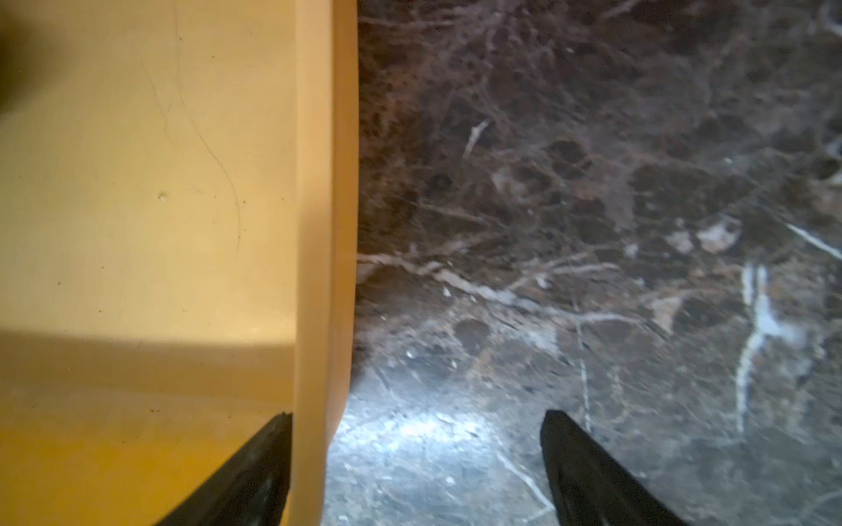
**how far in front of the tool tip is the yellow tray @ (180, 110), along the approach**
3.5 inches

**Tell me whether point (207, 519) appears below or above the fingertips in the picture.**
below

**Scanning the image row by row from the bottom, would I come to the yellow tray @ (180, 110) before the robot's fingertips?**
no

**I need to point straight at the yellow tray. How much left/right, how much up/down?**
4.5 inches left, then 3.4 inches up

